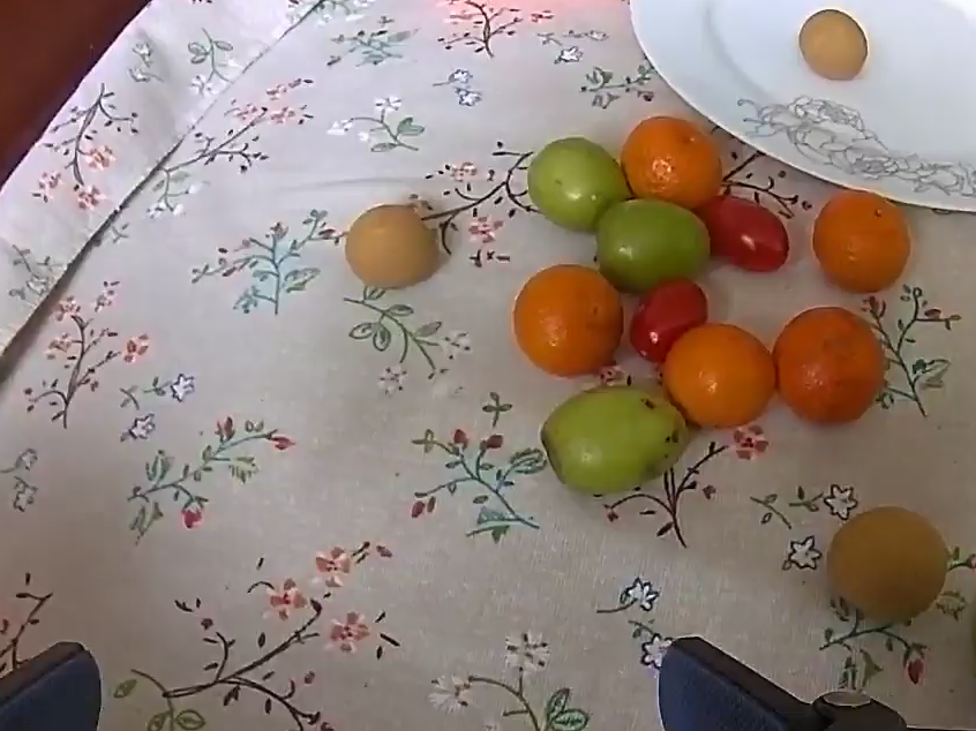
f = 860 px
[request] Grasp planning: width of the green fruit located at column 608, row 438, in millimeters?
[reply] About 26 millimeters
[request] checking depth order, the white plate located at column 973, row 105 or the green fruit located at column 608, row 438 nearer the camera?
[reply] The green fruit
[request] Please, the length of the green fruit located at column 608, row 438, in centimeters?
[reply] About 3.7 centimeters
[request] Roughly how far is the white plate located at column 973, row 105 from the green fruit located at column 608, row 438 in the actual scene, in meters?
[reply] About 0.223 meters
